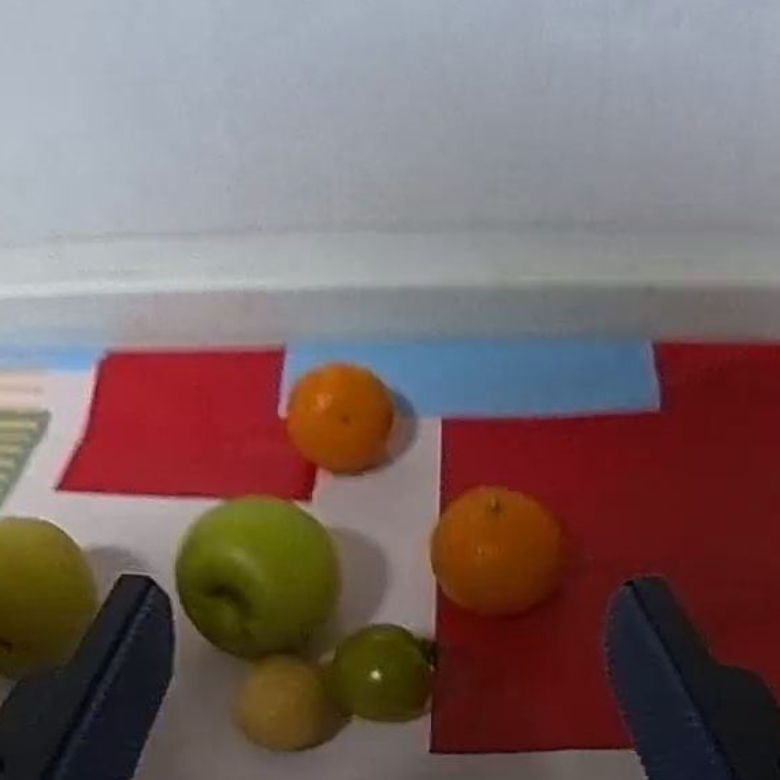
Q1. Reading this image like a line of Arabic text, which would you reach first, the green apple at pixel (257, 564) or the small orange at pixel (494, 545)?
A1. the small orange

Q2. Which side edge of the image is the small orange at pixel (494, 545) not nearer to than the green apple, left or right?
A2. left

